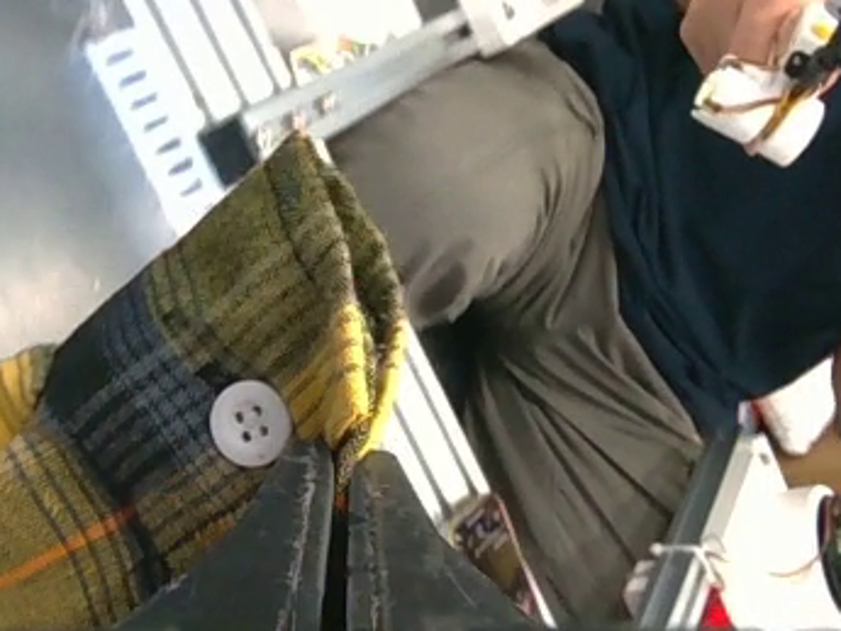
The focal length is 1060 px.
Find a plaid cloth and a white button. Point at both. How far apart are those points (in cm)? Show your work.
Plaid cloth: at (37, 500), depth ≈ 15.6 cm
White button: at (247, 422), depth ≈ 14.7 cm
Gap in the image plane ≈ 3.4 cm
Depth gap = 15.6 - 14.7 = 0.9 cm
Total distance = sqrt(gap in the image plane^2 + depth gap^2) = sqrt(3.4^2 + 0.9^2) = 3.5 cm
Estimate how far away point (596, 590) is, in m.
0.857
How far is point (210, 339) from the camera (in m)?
0.152
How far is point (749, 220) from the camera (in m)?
0.802
